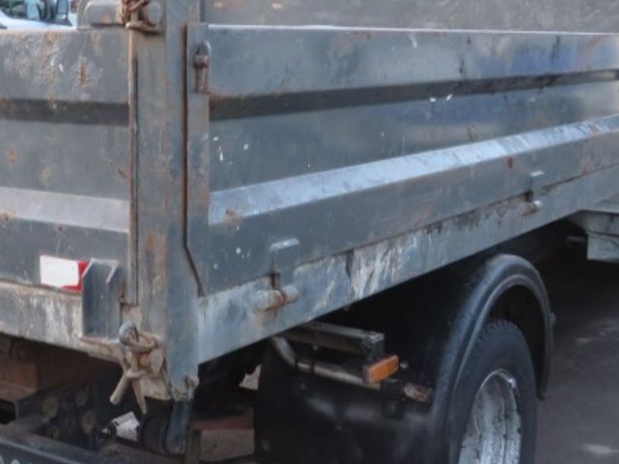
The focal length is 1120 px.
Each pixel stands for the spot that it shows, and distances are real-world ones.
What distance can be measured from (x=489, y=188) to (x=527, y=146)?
0.31 meters

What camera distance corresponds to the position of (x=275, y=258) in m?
2.14

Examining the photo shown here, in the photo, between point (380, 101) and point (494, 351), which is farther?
point (494, 351)

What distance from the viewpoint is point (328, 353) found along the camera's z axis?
2.90m

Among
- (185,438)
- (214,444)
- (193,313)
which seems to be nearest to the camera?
(193,313)

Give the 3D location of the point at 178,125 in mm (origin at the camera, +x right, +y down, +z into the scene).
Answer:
(-221, -179, 1868)

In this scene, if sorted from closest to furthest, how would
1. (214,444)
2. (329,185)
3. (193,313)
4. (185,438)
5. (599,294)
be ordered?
(193,313) < (329,185) < (185,438) < (214,444) < (599,294)

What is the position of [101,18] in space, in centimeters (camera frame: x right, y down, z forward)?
(-36, -37, 188)

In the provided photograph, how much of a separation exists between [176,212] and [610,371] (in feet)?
13.2

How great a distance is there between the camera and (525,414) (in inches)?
140

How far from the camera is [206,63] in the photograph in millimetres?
1890

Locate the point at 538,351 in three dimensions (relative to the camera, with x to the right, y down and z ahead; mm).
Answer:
(705, 370, 3657)

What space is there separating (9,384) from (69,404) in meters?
0.15

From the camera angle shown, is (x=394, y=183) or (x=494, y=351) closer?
(x=394, y=183)

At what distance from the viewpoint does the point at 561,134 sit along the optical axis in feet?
11.3

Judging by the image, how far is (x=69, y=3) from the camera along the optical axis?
12934 millimetres

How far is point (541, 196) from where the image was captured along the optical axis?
3337mm

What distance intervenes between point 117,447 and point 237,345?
1517 mm

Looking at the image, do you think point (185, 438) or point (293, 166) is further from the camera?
point (185, 438)

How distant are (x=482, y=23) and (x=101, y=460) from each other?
9.39 feet

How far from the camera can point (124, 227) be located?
1.96 metres

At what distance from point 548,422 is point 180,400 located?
303cm

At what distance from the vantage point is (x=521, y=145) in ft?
10.4
